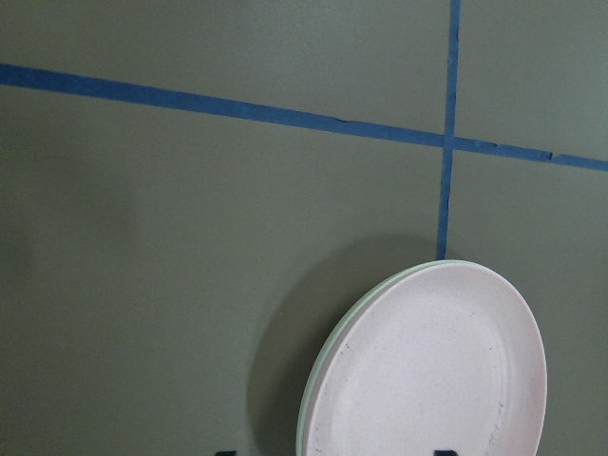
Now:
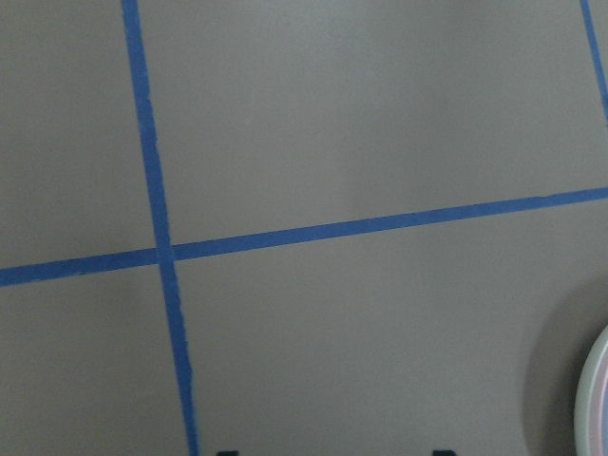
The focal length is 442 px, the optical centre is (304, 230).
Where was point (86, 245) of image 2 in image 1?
out of view
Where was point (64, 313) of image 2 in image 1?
out of view
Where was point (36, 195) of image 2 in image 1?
out of view
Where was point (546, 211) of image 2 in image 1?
[340, 137]
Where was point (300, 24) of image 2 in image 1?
out of view
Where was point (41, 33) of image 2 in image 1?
out of view
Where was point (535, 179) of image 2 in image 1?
[335, 94]
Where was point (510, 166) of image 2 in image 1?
[306, 68]
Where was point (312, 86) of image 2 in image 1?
out of view
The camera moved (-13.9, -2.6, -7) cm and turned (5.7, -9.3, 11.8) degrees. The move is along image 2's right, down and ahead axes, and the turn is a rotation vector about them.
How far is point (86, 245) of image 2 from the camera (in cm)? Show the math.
In image 1: out of view, so can't triangulate
Estimated depth ≈ 26.4 cm
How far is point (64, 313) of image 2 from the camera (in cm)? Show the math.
In image 1: out of view, so can't triangulate
Estimated depth ≈ 25.7 cm
